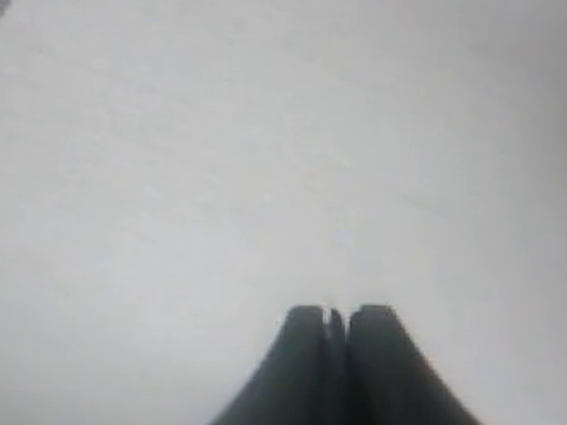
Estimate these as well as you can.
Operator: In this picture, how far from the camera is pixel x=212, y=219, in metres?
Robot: 0.242
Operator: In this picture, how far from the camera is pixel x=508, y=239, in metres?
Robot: 0.245
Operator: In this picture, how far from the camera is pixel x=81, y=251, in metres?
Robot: 0.235
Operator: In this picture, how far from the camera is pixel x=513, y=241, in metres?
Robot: 0.245
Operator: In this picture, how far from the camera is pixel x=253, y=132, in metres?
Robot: 0.250
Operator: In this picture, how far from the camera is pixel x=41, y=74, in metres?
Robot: 0.249
